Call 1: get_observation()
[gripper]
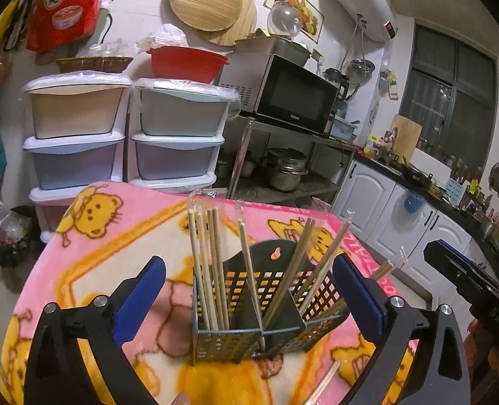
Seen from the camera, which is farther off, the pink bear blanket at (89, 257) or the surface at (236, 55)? the surface at (236, 55)
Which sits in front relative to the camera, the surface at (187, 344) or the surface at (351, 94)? the surface at (187, 344)
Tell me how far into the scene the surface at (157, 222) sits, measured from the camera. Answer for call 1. ~422 mm
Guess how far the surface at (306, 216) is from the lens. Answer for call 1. ~639 mm
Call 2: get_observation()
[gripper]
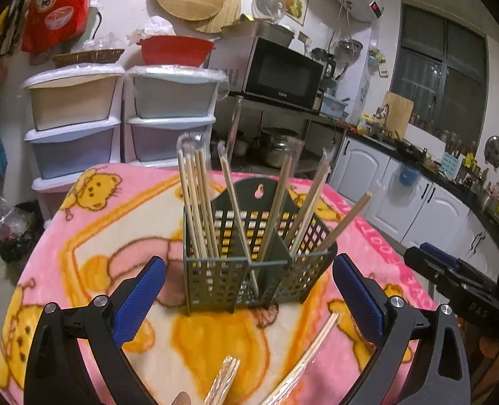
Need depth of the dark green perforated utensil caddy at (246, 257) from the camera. ~199 mm
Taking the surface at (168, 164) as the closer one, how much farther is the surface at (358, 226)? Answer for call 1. ~922 mm
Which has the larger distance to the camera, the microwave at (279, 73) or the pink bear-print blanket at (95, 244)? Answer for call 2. the microwave
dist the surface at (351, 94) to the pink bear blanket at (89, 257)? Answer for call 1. ~2136 mm
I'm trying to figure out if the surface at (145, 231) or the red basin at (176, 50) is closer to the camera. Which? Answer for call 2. the surface at (145, 231)
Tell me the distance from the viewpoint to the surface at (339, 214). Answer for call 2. ~541 mm
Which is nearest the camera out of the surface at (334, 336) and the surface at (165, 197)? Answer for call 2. the surface at (334, 336)
